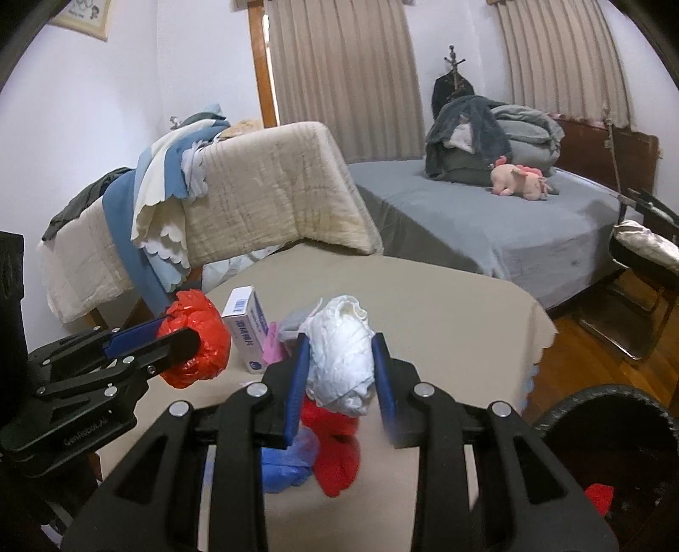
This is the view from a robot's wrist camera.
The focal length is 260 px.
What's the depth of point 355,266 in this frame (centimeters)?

Depth: 51.7 cm.

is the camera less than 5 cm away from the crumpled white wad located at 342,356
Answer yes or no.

no

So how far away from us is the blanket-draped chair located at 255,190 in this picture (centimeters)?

Looks like 52.5 cm.

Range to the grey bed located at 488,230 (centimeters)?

The camera is 66.0 cm from the grey bed located at 488,230.

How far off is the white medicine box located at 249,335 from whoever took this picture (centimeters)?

The depth is 28.0 cm.

